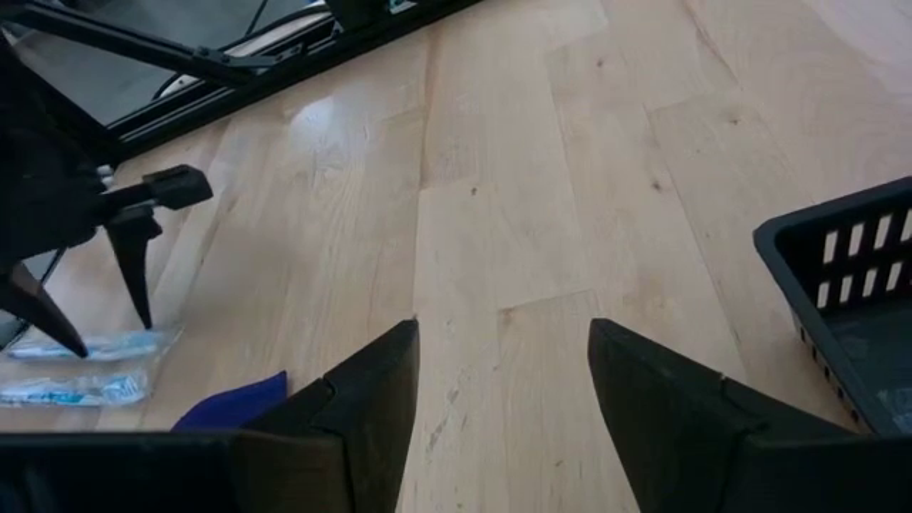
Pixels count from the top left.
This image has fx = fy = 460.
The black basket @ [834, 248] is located 111 millimetres from the end effector's fingertips.
